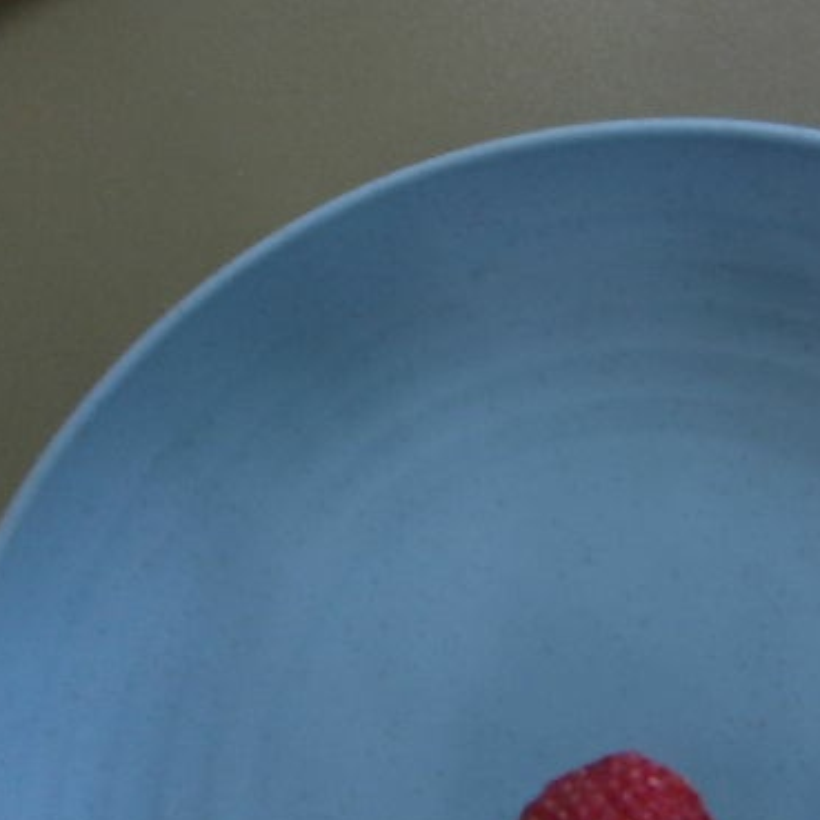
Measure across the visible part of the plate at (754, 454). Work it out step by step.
True size ≈ 10.3 cm
Opposite edges: (543, 134), (543, 781)
Size in pixels = 781 - 134 = 647 px
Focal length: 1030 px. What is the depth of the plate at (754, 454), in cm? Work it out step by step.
Depth = focal length · true size / size in pixels = 1030 · 10.3 / 647 = 16.4 cm
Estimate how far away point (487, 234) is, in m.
0.171
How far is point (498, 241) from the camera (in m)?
0.172
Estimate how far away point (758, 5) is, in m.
0.198
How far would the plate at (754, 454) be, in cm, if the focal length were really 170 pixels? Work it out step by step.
Depth = focal length · true size / size in pixels = 170 · 10.3 / 647 = 2.7 cm
